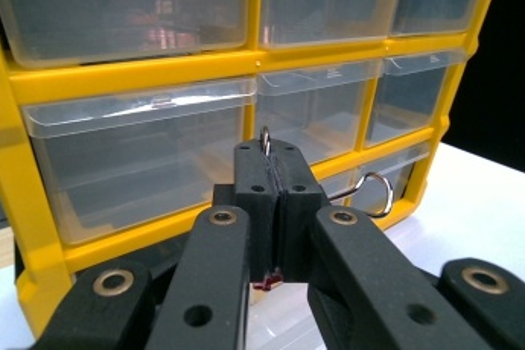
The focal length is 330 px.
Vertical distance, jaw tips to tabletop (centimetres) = 18.7
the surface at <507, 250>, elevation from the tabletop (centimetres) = 0.0
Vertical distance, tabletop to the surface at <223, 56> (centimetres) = 21.4
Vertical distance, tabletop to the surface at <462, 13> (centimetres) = 23.3
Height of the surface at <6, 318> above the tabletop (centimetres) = 0.0
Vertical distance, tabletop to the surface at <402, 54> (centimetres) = 20.5
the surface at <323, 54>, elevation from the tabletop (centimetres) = 21.1
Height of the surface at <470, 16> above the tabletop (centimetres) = 23.1
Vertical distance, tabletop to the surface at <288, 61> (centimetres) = 20.8
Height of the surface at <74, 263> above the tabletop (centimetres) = 11.5
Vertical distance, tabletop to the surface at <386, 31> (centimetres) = 22.2
